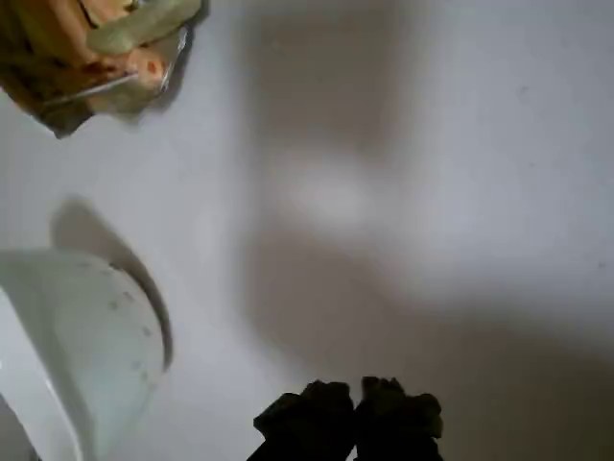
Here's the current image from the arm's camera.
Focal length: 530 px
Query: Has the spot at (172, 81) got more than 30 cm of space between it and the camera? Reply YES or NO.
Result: NO.
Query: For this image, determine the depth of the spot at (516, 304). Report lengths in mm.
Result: 132 mm.
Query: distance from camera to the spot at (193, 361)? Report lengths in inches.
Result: 9.3 in.
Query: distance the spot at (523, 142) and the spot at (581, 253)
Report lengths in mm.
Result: 31 mm.
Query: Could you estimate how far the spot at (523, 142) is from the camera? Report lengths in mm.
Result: 117 mm.
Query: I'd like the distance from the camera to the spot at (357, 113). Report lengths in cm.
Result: 14.0 cm.
